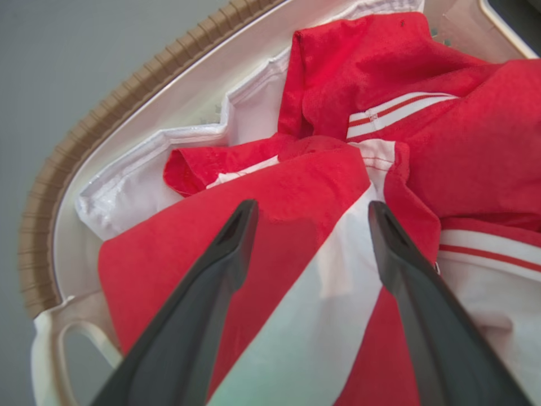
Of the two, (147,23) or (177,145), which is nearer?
(177,145)

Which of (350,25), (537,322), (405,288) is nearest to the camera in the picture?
(405,288)

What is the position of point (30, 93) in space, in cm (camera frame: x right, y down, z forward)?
(-25.2, -11.6, 30.8)

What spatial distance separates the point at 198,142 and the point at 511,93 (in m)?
0.175

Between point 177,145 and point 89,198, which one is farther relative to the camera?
point 177,145

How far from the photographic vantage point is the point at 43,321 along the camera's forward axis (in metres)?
0.113

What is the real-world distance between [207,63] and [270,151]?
6.2cm

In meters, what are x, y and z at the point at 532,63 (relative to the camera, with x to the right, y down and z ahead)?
(0.141, -0.076, 0.125)

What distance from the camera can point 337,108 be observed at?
6.81 inches

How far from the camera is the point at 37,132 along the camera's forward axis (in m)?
0.302

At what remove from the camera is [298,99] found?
0.188 metres

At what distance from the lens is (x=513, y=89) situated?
0.126 meters

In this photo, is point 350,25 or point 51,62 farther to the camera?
point 51,62

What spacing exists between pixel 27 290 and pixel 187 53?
0.120 m

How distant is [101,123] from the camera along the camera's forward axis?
13.2cm

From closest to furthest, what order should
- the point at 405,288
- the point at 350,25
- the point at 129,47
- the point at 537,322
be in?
the point at 405,288
the point at 537,322
the point at 350,25
the point at 129,47

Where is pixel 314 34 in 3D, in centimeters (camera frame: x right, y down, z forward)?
(2.8, -10.5, 16.4)

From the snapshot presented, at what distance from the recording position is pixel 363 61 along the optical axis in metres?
0.164

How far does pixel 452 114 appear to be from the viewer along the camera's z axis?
14.0 centimetres

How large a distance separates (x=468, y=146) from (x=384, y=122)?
5.0 cm

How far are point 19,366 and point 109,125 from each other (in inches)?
11.21

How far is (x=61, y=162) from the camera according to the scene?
12.6 cm

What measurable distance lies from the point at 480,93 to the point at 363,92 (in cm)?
6.6
